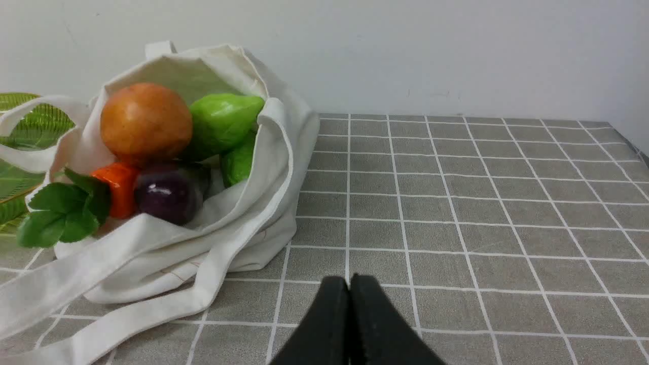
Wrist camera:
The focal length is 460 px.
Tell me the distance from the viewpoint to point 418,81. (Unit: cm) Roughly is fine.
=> I'd say 55 cm.
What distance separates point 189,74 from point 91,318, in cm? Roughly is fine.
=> It comes to 20 cm.
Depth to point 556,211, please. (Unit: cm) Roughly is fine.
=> Approximately 42 cm.
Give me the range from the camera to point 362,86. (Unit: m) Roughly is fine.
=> The camera is 0.56 m from point 362,86.
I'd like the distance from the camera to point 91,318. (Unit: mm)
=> The depth is 311 mm.
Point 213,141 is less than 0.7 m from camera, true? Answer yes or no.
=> yes
